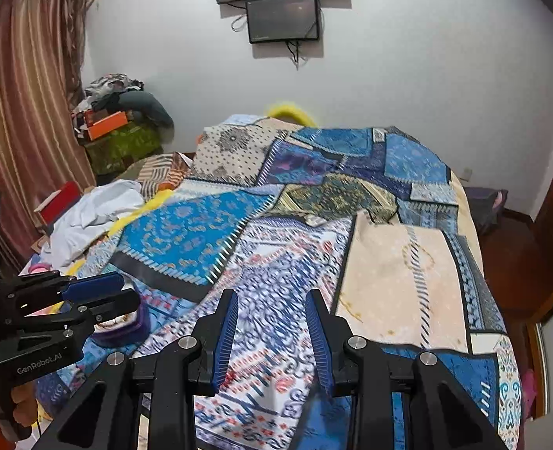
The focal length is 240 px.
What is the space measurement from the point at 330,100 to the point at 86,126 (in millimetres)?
1662

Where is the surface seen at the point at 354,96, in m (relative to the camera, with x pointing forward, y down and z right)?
(1.233, -0.757, 0.460)

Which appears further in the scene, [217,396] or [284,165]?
[284,165]

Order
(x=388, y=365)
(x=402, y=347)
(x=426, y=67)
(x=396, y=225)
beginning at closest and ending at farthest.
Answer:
(x=388, y=365)
(x=402, y=347)
(x=396, y=225)
(x=426, y=67)

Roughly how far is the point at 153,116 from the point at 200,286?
163.3 centimetres

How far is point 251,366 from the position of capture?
0.593 ft

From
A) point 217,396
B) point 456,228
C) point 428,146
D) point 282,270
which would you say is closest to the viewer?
point 217,396

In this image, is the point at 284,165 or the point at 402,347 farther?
the point at 284,165

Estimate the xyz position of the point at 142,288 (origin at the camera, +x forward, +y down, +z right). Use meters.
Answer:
(0.306, 0.090, -0.195)

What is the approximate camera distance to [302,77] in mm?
1240

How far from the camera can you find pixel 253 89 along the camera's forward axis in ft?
4.462

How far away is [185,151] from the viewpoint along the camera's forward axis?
176.7 centimetres

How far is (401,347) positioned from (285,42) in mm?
1503

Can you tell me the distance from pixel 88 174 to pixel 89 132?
449mm

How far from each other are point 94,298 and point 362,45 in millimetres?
1510

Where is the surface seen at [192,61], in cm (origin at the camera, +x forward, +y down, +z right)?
(128.8, -111.5, -55.0)

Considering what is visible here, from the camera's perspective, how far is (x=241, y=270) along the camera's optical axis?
1.007ft

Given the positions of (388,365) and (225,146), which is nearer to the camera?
(388,365)

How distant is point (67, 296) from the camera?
13.2cm

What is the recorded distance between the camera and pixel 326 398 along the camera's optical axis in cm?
15.0

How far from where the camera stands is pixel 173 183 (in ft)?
3.272

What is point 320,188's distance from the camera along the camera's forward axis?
491 millimetres

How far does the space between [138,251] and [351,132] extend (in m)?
0.749
